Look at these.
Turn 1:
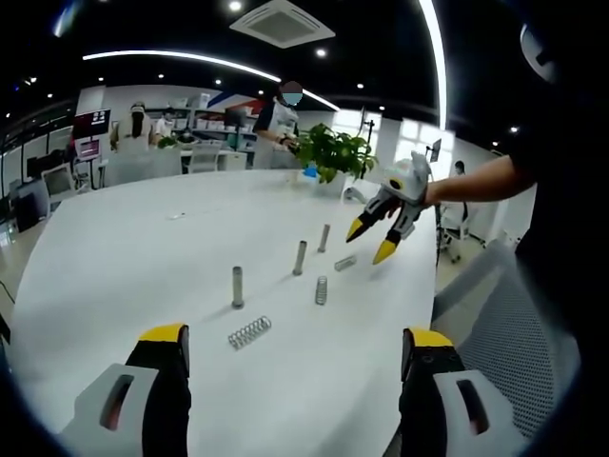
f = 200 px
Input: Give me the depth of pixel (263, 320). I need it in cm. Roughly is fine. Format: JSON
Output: {"result_cm": 22}
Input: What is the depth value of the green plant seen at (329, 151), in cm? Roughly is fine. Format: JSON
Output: {"result_cm": 82}
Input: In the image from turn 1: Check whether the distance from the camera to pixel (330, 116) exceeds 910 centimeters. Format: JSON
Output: {"result": false}
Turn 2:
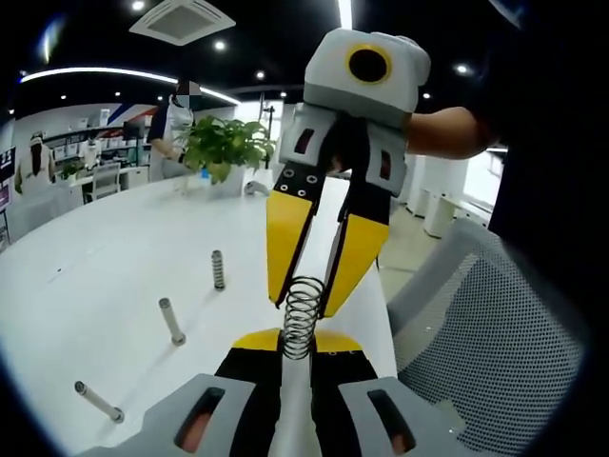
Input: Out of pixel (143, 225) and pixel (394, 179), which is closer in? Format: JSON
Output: {"result": "pixel (394, 179)"}
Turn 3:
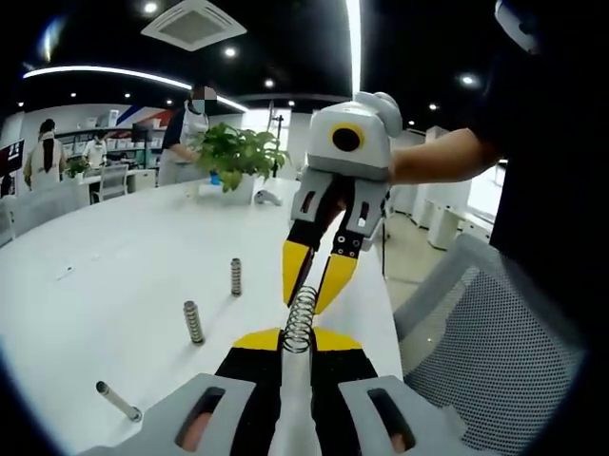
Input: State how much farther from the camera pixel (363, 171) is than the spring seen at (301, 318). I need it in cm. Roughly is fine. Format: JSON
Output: {"result_cm": 5}
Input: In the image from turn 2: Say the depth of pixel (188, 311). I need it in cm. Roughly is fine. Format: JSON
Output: {"result_cm": 21}
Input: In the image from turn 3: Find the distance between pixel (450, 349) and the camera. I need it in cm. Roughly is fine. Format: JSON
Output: {"result_cm": 17}
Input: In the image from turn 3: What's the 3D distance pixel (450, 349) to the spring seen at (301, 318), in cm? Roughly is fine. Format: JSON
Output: {"result_cm": 21}
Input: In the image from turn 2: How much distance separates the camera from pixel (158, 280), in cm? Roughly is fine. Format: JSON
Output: {"result_cm": 25}
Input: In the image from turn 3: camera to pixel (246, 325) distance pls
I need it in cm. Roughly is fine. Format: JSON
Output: {"result_cm": 22}
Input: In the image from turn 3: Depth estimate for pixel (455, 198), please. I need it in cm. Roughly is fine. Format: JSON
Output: {"result_cm": 356}
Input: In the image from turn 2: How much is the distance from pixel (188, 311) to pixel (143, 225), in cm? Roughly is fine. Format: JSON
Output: {"result_cm": 36}
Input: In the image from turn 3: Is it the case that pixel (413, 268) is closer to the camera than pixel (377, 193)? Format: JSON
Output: {"result": false}
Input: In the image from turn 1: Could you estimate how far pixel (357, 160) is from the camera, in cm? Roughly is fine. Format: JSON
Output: {"result_cm": 84}
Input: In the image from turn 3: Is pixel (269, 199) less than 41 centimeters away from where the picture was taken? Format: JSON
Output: {"result": false}
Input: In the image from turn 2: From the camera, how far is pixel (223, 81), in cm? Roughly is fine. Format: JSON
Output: {"result_cm": 358}
